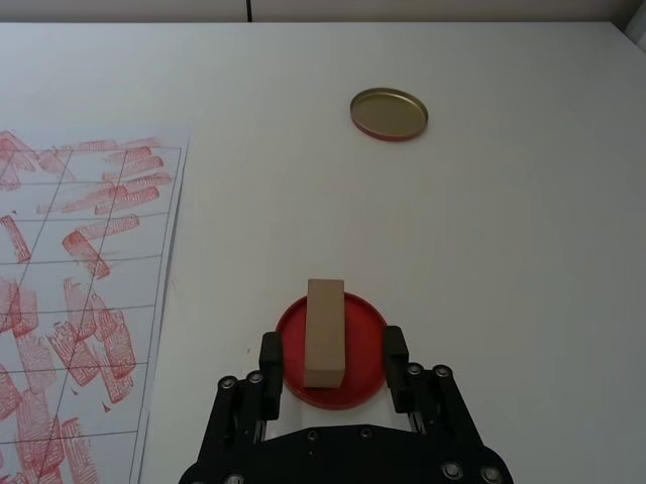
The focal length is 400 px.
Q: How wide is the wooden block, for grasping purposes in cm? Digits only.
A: 1.6
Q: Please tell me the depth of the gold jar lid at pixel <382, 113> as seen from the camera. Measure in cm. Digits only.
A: 33.8
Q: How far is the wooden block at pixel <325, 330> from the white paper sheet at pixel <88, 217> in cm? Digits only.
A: 18.7
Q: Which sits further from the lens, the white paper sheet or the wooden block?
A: white paper sheet
